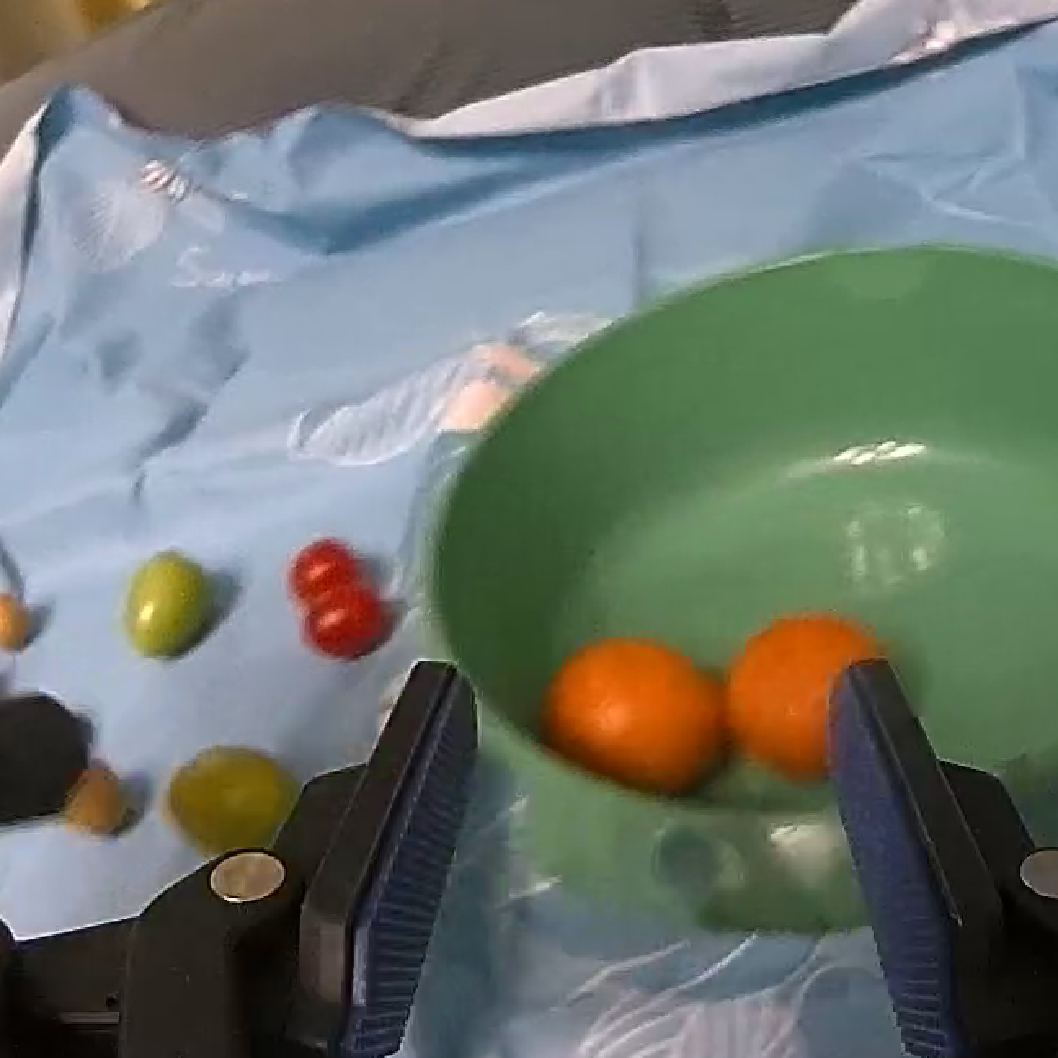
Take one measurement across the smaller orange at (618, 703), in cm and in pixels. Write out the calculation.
Physical size: about 4.6 cm
Edge pixels: (556, 677), (724, 749)
Size in pixels = sqrt((724 - 556)^2 + (749 - 677)^2) = 183 px
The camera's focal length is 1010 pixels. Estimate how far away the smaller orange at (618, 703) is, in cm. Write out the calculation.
Depth = focal length * physical size / size in pixels = 1010 * 4.6 / 183 = 25.4 cm
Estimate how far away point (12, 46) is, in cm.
94.4
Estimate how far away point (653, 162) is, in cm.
62.3
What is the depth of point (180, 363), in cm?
52.5
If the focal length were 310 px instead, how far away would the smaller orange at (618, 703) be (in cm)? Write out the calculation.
Depth = focal length * physical size / size in pixels = 310 * 4.6 / 183 = 7.8 cm
